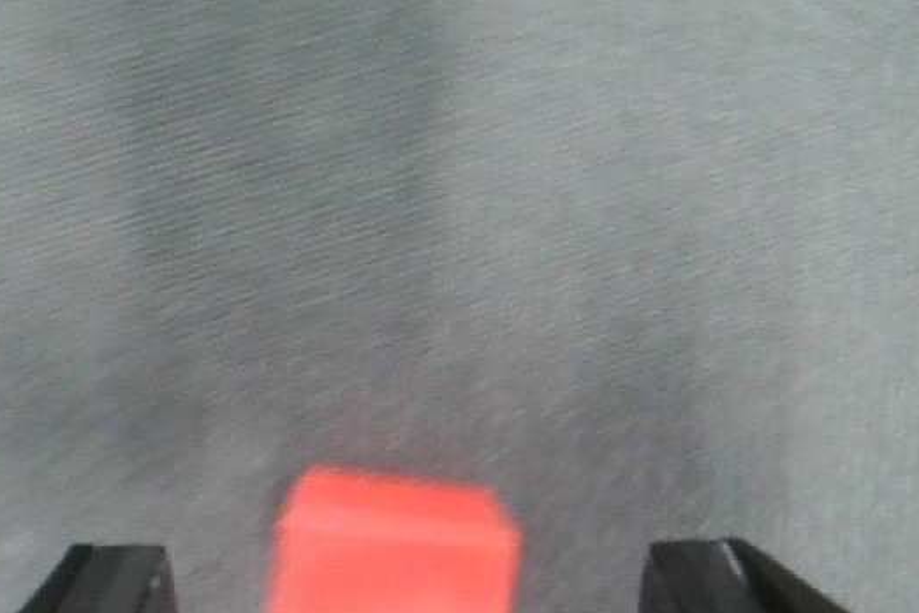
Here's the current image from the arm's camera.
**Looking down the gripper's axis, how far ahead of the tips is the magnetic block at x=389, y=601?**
About 0.008 meters.

